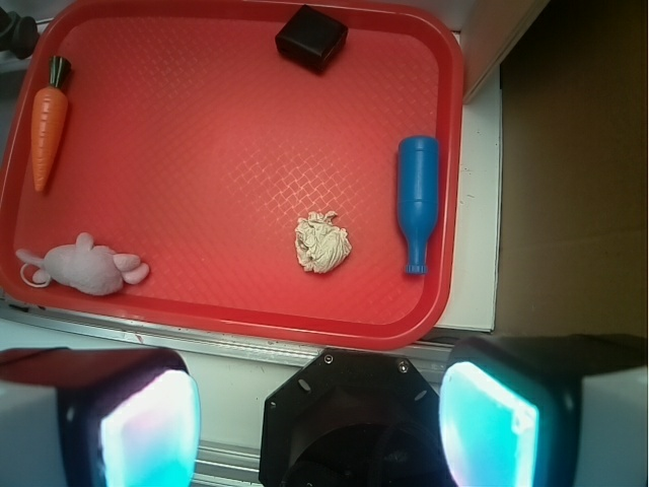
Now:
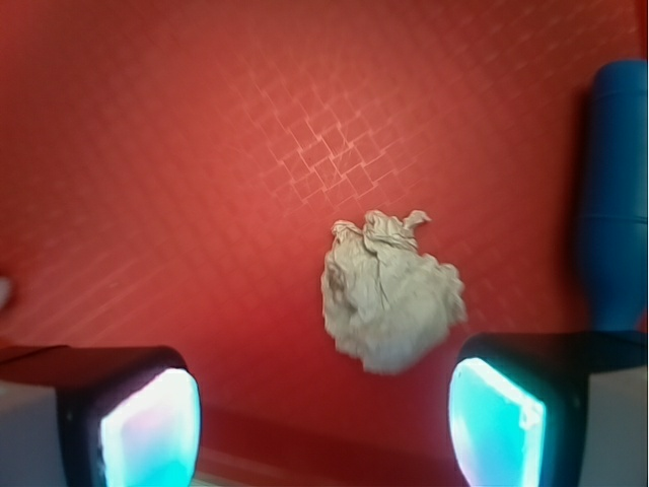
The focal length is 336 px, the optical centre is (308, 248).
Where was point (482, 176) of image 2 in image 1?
[358, 193]
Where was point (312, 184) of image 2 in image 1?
[287, 205]
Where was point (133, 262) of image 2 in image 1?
[211, 248]
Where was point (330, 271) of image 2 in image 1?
[297, 235]
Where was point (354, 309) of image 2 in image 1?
[308, 248]
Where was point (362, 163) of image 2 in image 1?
[307, 194]
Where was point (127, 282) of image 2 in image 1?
[208, 257]
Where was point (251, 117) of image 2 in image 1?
[259, 180]
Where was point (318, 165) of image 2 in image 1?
[289, 197]
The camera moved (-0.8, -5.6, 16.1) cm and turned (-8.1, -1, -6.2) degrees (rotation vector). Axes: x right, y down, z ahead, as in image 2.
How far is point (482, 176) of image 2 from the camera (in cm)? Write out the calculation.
Same point in image 1: (358, 193)
Lens distortion: small
With the camera's turn undone = (358, 193) rotated by (8.1, 1, 6.2) degrees = (374, 149)
Disparity in x = 374 - 482 = -108 px
Pixels from centre = 374 - 308 = 66 px
Depth = (focal length · move right - pixels from centre · move ahead) / disparity = (336 · (-0.8) - 66 · 16.1) / (-108) = (-268.8 - 1062.6) / (-108) = -1331.4 / (-108) = 12.3 cm
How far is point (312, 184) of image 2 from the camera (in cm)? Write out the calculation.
Same point in image 1: (287, 205)
Lens distortion: small
With the camera's turn undone = (287, 205) rotated by (8.1, 1, 6.2) degrees = (300, 154)
Disparity in y = 154 - 184 = -30 px
Pixels from centre = 154 - 248 = -94 px
Depth = (focal length · move down - pixels from centre · move ahead) / disparity = (336 · (-5.6) - (-94) · 16.1) / (-30) = (-1881.6 - (-1513.4)) / (-30) = -368.2 / (-30) = 12.3 cm
